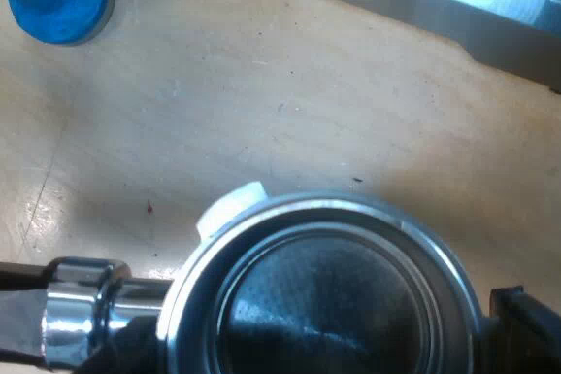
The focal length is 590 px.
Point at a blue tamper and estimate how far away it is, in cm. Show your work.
Location: (58, 2)
Edge pixels: (10, 6), (113, 6)
Span in pixels = 113 - 10 = 103 px
Actual span ≈ 4.8 cm
Depth = focal length × actual span / span in pixels = 590 × 4.8 / 103 = 27.5 cm
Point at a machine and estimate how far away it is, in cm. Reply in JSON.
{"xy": [504, 17], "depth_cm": 21.2}
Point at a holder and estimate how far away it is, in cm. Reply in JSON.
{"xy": [320, 206], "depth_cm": 10.8}
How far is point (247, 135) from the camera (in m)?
0.282
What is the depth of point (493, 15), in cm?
21.3
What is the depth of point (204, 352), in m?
0.112
